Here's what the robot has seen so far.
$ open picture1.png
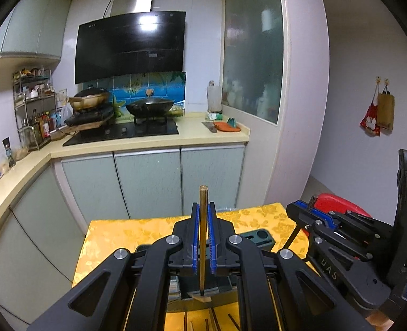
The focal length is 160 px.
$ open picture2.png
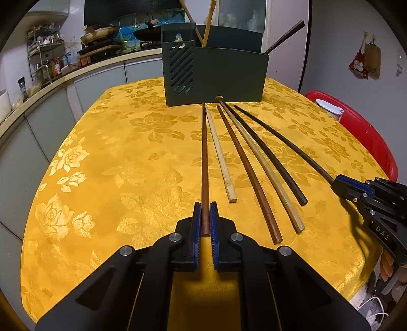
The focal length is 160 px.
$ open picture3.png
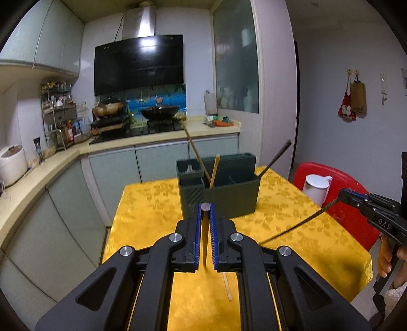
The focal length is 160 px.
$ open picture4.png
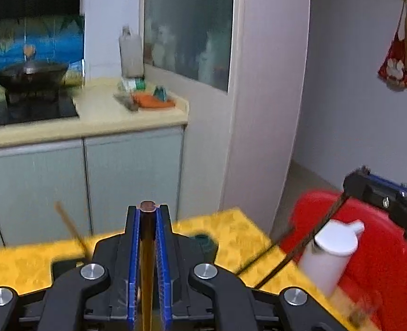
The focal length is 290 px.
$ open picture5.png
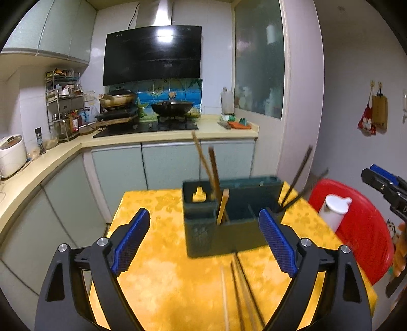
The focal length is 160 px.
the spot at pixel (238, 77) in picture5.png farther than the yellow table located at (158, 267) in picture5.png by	92.2 cm.
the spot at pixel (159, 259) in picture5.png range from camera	30.2 cm.
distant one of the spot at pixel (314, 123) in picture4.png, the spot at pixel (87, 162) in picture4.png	The spot at pixel (314, 123) in picture4.png.
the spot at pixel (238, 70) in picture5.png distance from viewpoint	118.1 cm.
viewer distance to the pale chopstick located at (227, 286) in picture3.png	23.3 cm.
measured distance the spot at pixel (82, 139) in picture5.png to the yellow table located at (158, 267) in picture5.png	102.9 cm.
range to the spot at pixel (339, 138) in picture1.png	140.1 cm.
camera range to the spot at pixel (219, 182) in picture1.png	101.5 cm.
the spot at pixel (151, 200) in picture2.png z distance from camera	13.5 cm.
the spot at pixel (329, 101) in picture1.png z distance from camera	143.8 cm.
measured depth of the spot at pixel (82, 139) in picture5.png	84.5 cm.
